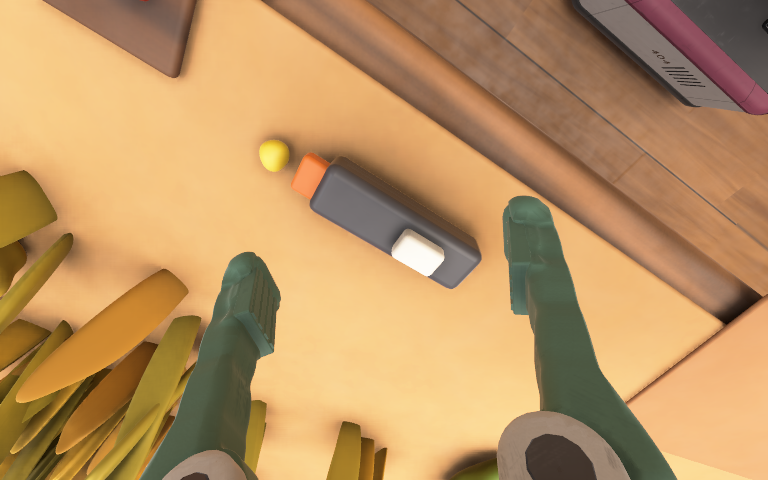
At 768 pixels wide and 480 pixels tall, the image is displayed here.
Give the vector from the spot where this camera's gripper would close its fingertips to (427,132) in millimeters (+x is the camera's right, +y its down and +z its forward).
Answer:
(26, -69, 46)

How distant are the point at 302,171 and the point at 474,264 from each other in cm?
11.7

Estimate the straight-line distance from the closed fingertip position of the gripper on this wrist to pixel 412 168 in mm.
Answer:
78

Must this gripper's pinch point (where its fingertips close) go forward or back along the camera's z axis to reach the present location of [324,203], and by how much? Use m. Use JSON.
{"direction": "forward", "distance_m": 0.043}

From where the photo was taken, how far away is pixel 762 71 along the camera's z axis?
546mm

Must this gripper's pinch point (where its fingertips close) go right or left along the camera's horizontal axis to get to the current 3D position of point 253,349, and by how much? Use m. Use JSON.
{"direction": "left", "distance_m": 0.045}

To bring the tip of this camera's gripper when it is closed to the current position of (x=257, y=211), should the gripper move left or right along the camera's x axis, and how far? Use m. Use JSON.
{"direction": "left", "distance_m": 0.088}

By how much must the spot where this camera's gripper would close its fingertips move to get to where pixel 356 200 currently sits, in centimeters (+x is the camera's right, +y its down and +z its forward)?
(-1.5, -2.8, 4.1)

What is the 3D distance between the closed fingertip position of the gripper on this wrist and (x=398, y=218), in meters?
0.05

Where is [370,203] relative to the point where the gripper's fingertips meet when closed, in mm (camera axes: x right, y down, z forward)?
(-7, -26, 41)

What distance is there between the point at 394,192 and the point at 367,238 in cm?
3.2

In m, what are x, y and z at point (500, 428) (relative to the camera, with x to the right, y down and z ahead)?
(0.119, 0.193, 0.317)

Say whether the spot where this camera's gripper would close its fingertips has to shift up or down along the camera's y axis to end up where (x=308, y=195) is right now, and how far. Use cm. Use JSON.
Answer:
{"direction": "up", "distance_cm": 3.2}

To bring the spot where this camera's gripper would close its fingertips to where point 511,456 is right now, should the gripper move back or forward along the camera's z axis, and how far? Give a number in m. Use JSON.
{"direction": "back", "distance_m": 0.086}

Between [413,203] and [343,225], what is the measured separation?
0.04 metres

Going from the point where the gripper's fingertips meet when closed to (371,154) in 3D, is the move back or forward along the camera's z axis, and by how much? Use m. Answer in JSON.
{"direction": "forward", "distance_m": 0.055}

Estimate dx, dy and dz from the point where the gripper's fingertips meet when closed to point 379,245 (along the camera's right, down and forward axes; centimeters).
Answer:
(-0.2, -0.2, 5.4)

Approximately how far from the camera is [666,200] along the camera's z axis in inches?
35.85

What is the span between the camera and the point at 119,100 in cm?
18.8

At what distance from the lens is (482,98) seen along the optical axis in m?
0.18
